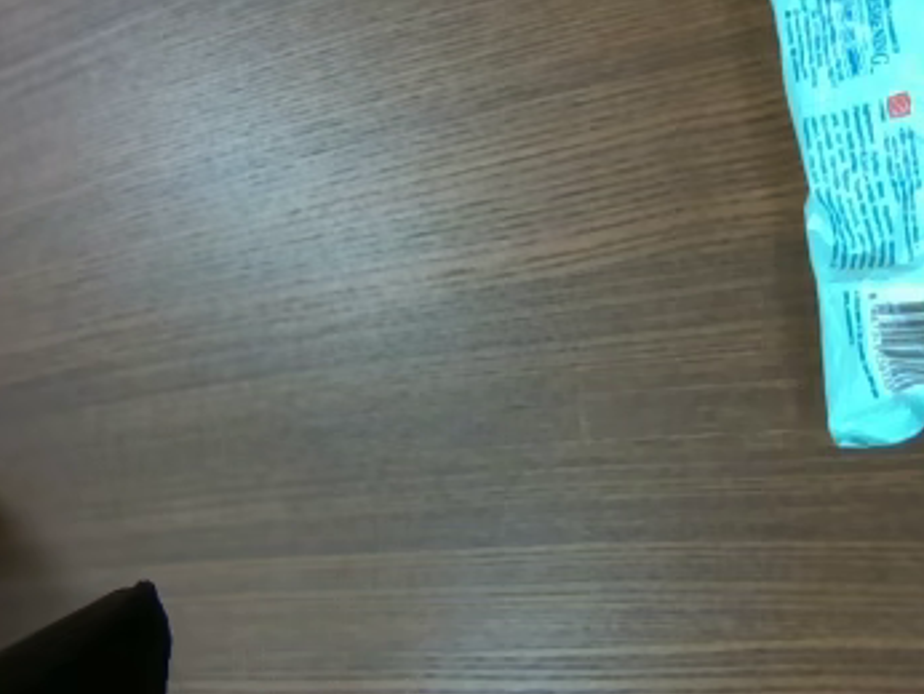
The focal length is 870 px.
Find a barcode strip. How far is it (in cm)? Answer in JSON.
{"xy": [901, 332], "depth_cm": 20.4}
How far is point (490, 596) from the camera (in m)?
0.282
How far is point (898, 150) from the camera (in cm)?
19.9
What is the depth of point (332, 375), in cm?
28.7
